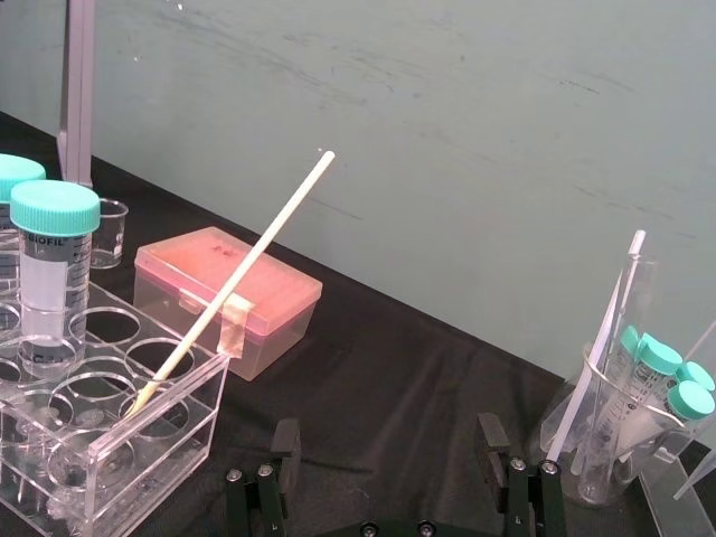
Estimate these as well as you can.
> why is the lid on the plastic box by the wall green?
the lid on that box is actually pink, not green.
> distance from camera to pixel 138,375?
about 9.1 inches
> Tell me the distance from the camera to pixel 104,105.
about 34.4 inches
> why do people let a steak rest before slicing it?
resting helps the meat hold on to more of its juices when you cut it.
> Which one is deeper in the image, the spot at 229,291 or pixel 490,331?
pixel 490,331
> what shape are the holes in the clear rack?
the holes in the rack are round.
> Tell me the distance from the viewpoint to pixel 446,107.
about 26.3 inches
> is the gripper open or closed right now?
it's open
